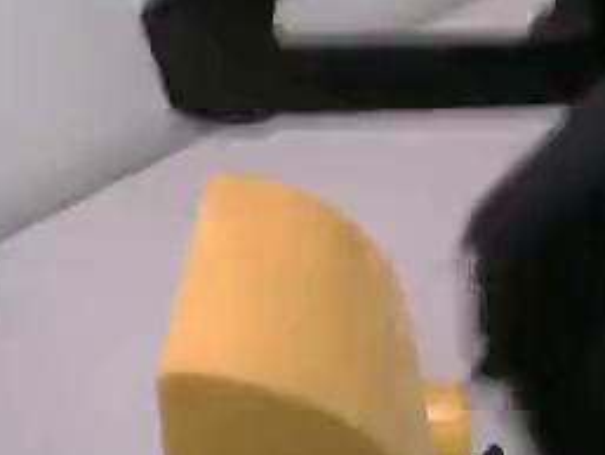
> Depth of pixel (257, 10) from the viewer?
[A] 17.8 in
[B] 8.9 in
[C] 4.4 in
C
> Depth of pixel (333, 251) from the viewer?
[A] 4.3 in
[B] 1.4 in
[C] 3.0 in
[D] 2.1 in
C
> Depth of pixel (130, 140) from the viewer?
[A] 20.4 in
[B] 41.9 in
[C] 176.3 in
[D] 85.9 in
A
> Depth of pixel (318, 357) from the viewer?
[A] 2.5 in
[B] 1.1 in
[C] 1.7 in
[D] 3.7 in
A
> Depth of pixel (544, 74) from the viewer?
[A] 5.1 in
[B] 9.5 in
A
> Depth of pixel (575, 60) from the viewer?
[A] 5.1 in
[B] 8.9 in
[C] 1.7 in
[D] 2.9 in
A
